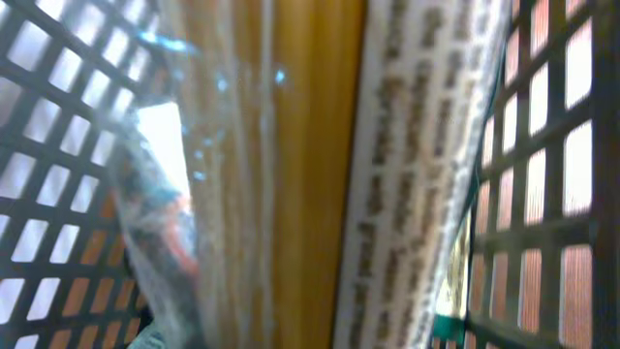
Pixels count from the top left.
At what distance from the camera does pixel (345, 285) appear?
Answer: 6.1 cm
how far between pixel (373, 313) and pixel (247, 273)
Answer: 2.6 cm
Please tell me the depth of pixel (329, 271) as seen from the camera.
Answer: 6.1 cm
What distance is pixel (247, 273) from the camera at?
Answer: 6.4 cm
depth of pixel (373, 313)
Answer: 6.1 cm
